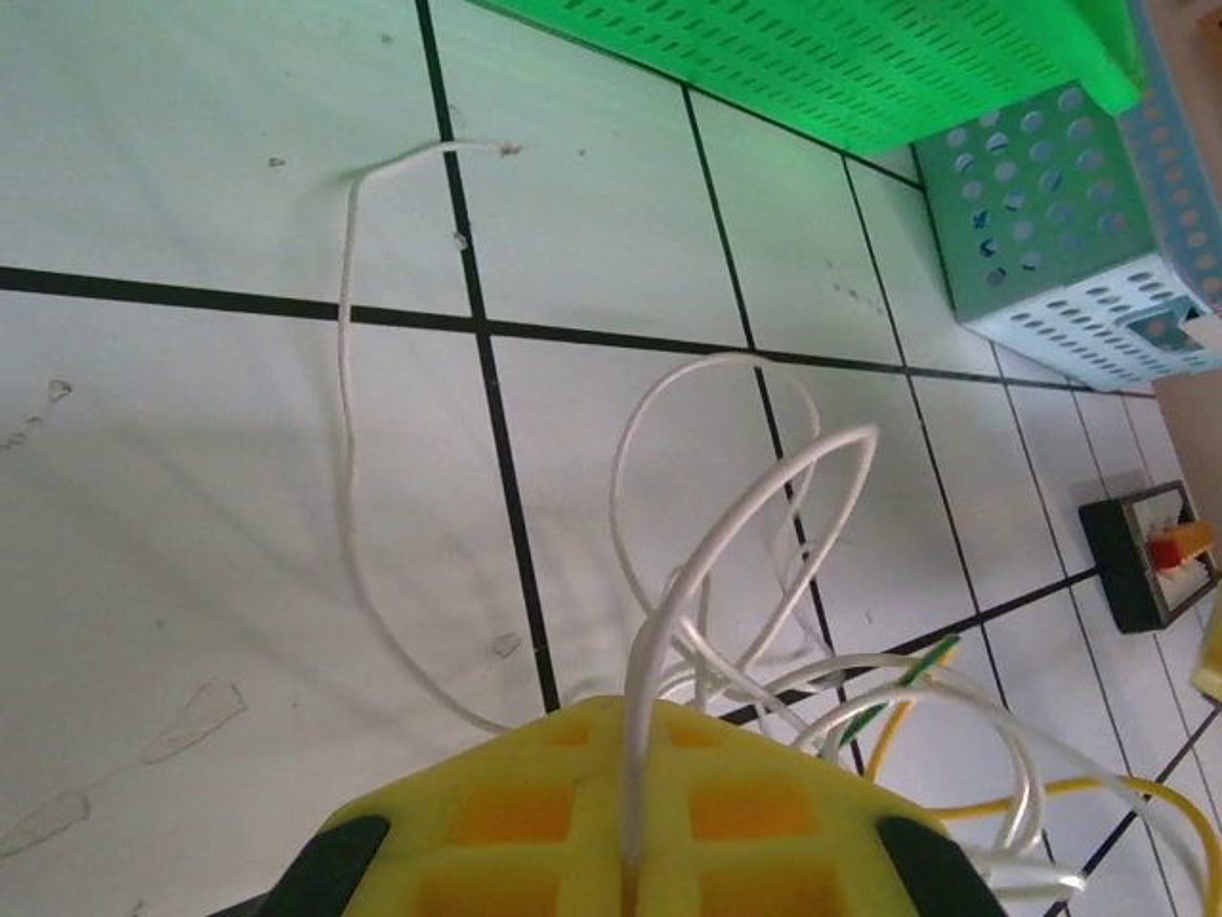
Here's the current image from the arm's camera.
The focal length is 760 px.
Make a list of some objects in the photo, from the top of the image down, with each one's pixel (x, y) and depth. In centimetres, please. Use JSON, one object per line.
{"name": "green plastic basket", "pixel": [863, 77], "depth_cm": 24.6}
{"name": "light blue plastic basket", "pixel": [1081, 241], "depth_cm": 30.5}
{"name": "black electrical box", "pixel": [1117, 532], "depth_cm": 37.7}

